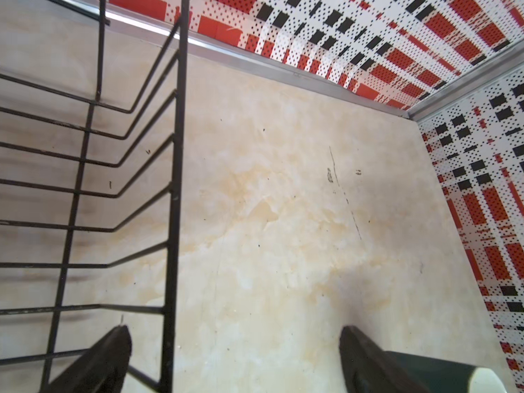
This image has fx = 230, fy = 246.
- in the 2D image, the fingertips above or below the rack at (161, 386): above
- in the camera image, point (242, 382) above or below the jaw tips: below
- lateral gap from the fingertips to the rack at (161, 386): left 3 cm
